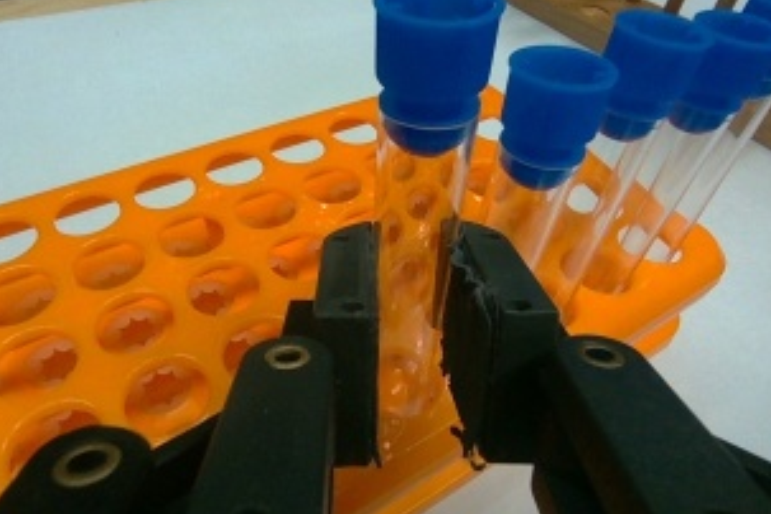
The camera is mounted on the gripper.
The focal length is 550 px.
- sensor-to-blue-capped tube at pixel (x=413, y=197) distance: 79 millimeters.
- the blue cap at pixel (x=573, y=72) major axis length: 21 millimeters.
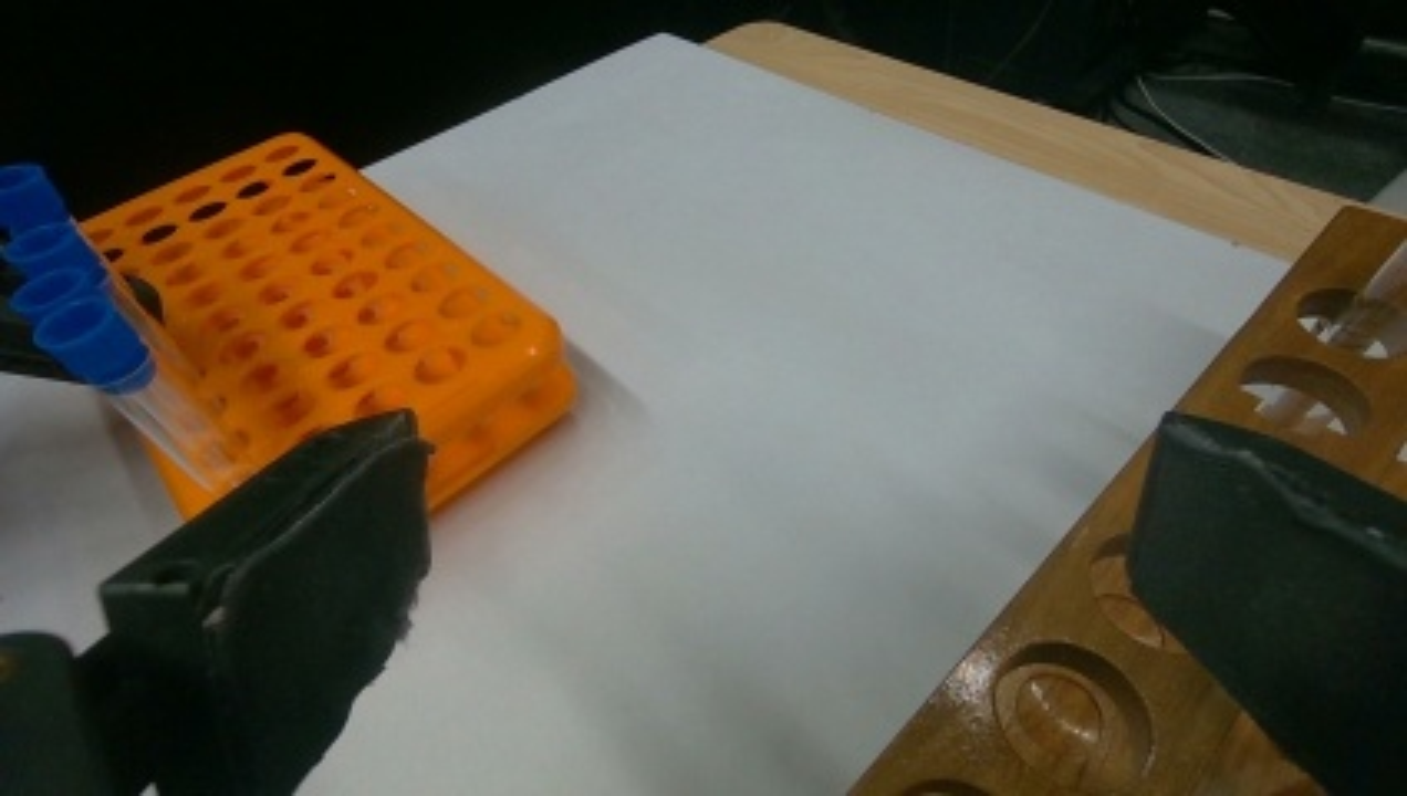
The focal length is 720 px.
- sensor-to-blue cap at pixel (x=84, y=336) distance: 158 millimeters.
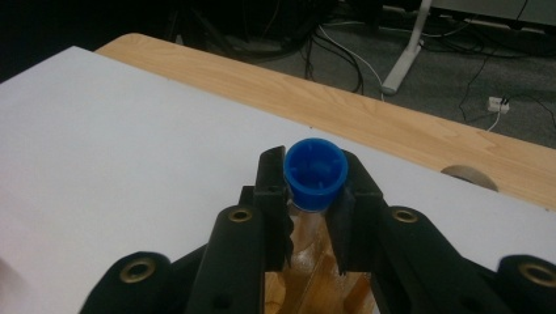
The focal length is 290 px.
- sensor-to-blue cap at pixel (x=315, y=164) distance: 87 millimeters.
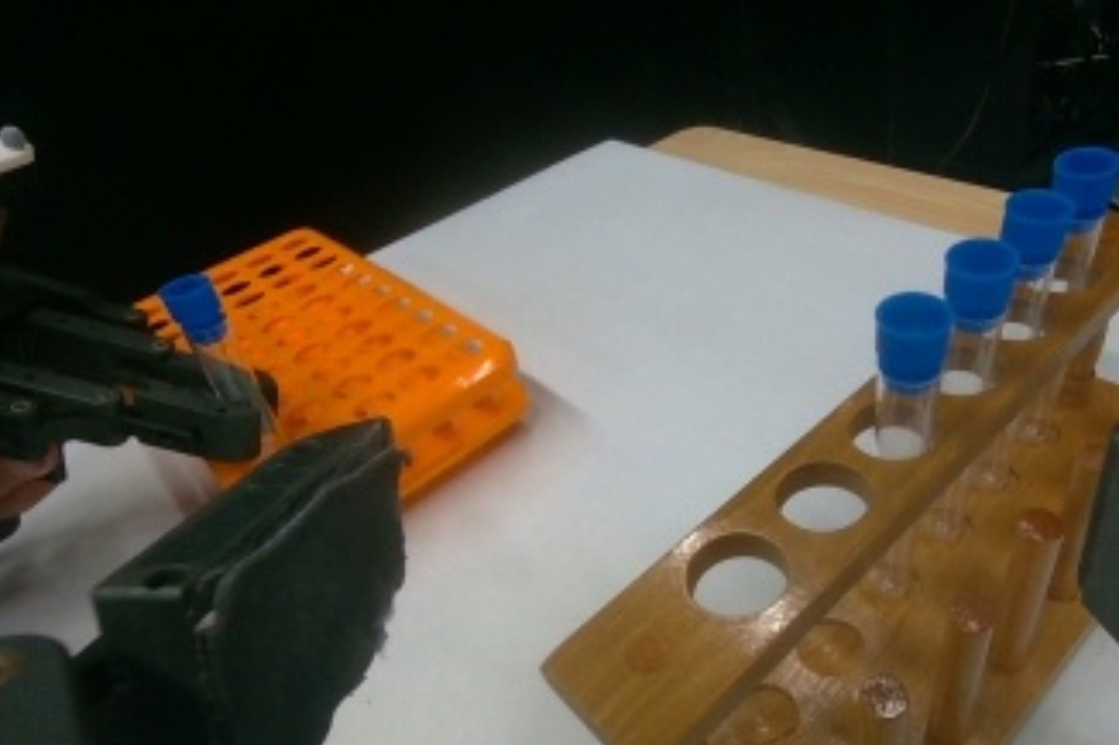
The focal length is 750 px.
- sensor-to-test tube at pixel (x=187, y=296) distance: 240 millimeters.
